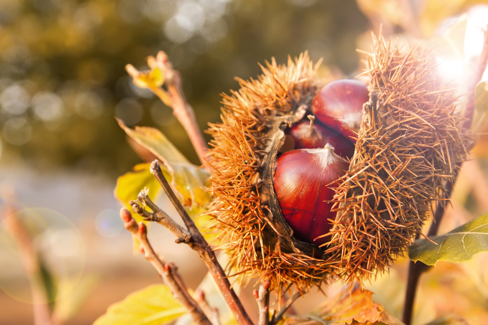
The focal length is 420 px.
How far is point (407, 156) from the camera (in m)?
0.12
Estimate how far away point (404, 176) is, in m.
0.12
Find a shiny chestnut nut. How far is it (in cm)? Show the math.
Pixel: (308, 190)
Edges: (306, 241), (310, 149)
Span in pixels = sqrt((310 - 306)**2 + (241 - 149)**2) = 92 px
Actual span ~ 2.6 cm
Distance = focal length * actual span / span in pixels = 420 * 2.6 / 92 = 11.9 cm
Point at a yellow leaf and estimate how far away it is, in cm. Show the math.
Pixel: (173, 165)
Edges: (120, 120), (207, 202)
Span in pixels = sqrt((207 - 120)**2 + (202 - 120)**2) = 120 px
Actual span ~ 4.2 cm
Distance = focal length * actual span / span in pixels = 420 * 4.2 / 120 = 14.7 cm
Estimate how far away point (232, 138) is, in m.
0.13
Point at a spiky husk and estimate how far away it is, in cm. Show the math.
Pixel: (372, 180)
Edges: (214, 228), (454, 109)
Span in pixels = sqrt((454 - 214)**2 + (228 - 109)**2) = 268 px
Actual span ~ 7.7 cm
Distance = focal length * actual span / span in pixels = 420 * 7.7 / 268 = 12.1 cm
